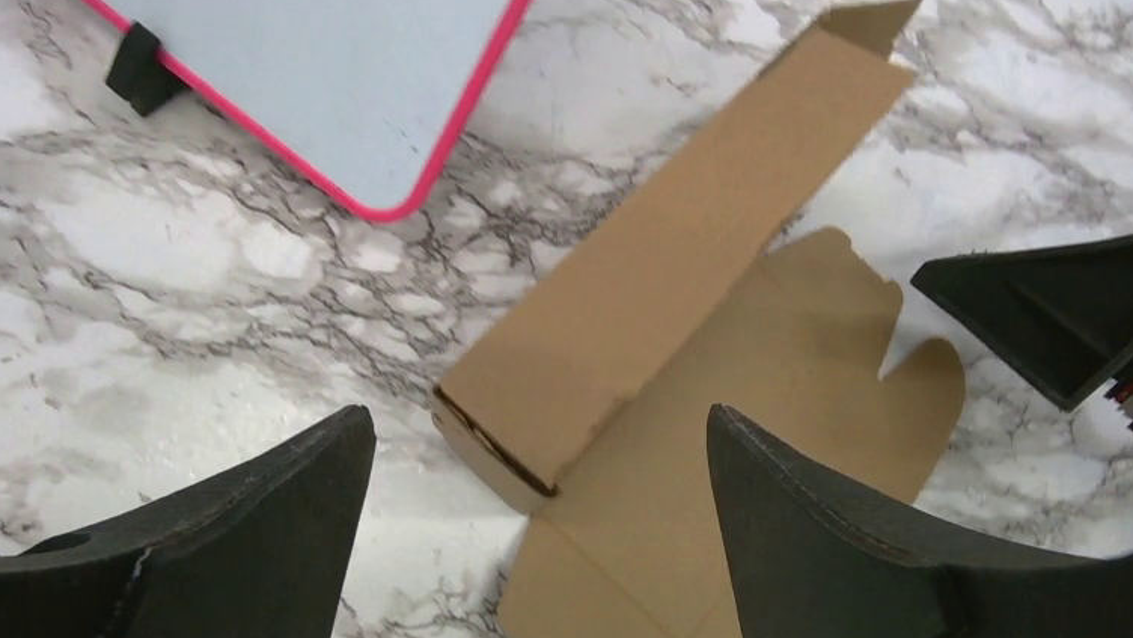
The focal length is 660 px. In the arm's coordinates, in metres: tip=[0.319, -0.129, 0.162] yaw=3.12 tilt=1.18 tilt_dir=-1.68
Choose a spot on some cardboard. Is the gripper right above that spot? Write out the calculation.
Cardboard: at (672, 325)
Spot straight below the gripper: (508, 448)
Error right in the image ≈ 0.053 m
Error up in the image ≈ 0.040 m
Image right, in the arm's axes = (cos(yaw), sin(yaw)) = (cos(3.12), sin(3.12)) = (-1.000, 0.022)
Image up, in the arm's axes = (-sin(yaw), cos(yaw)) = (-0.022, -1.000)
Move = error right × image right + error up × image up = 0.053 × (-1.000, 0.022) + 0.040 × (-0.022, -1.000) = (-0.054, -0.039) m
Target = tip + move = (0.319, -0.129) + (-0.054, -0.039) = (0.265, -0.168) m
Length of the move = √((-0.054)² + (-0.039)²) = 0.067 m
Lined up (within 0.02 m)? 0.067 ≥ 0.02, so no
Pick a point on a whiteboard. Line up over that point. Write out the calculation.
Whiteboard: at (344, 56)
Spot straight below the gripper: (508, 448)
Error right in the image ≈ -0.064 m
Error up in the image ≈ 0.151 m
Image right, in the arm's axes = (cos(yaw), sin(yaw)) = (cos(3.12), sin(3.12)) = (-1.000, 0.022)
Image up, in the arm's axes = (-sin(yaw), cos(yaw)) = (-0.022, -1.000)
Move = error right × image right + error up × image up = -0.064 × (-1.000, 0.022) + 0.151 × (-0.022, -1.000) = (0.061, -0.152) m
Target = tip + move = (0.319, -0.129) + (0.061, -0.152) = (0.380, -0.281) m
Length of the move = √(0.061² + (-0.152)²) = 0.164 m
Lined up already (within 0.02 m)? 0.164 ≥ 0.02, so no
